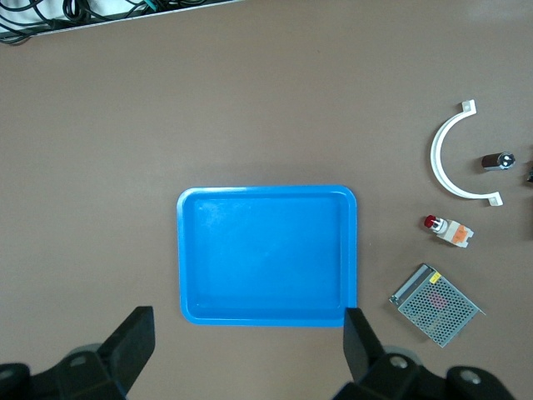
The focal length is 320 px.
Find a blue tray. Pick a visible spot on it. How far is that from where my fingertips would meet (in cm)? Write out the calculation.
Where the fingertips would meet: pixel (248, 325), depth ~ 16.4 cm
Blue tray: pixel (267, 253), depth ~ 63.1 cm
Forward = object depth - fingertip depth = 63.1 - 16.4 = 46.7 cm
Right of the fingertips ~ 0.8 cm
Down from the fingertips ~ 3.6 cm
Total distance = sqrt(forward**2 + right**2 + down**2) = sqrt(46.7**2 + 0.8**2 + 3.6**2) = 46.8 cm
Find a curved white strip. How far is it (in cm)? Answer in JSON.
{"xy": [469, 106], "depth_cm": 57.4}
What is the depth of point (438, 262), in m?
0.613
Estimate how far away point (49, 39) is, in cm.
64.1
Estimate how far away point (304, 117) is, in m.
0.615
